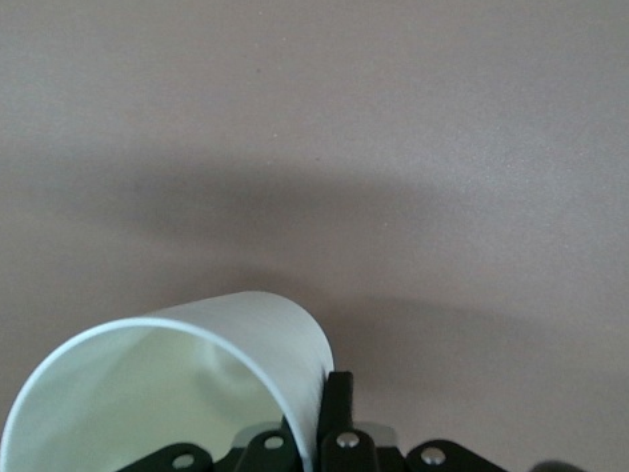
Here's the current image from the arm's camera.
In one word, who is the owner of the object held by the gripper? Unknown
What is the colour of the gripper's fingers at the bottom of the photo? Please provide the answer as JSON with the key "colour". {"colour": "black"}
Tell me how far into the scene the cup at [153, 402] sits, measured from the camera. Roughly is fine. Roughly 0.18m from the viewpoint.
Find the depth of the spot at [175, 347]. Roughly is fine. About 0.19m from the camera.
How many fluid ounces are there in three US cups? 24 fluid ounces
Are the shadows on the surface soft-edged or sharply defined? Soft-edged
